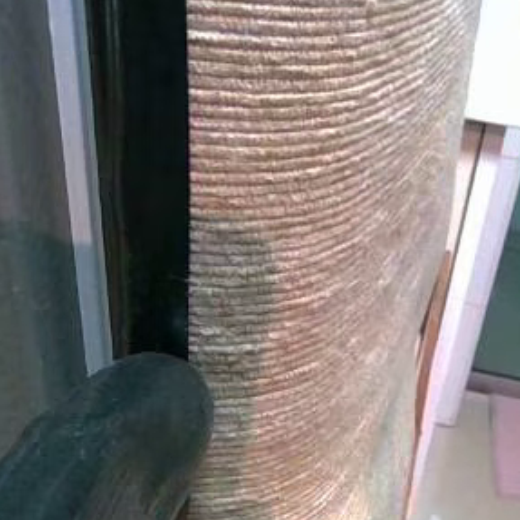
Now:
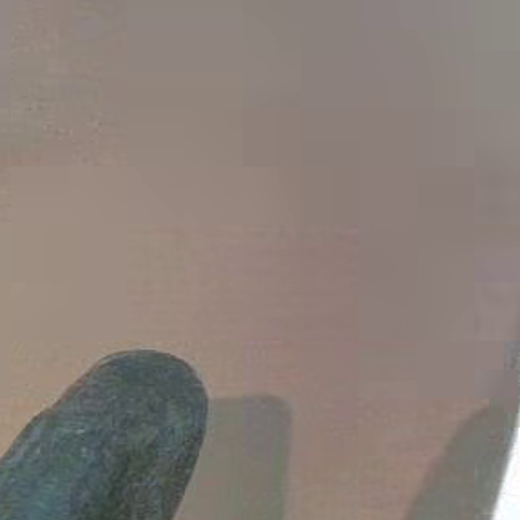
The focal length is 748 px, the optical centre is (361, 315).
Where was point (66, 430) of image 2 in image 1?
on the gripper
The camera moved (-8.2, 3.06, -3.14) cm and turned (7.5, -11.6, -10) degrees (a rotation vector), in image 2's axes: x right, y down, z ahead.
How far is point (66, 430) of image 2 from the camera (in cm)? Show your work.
Match in image 1: it moves with the camera, so can't triangulate
Estimated depth ≈ 7.2 cm
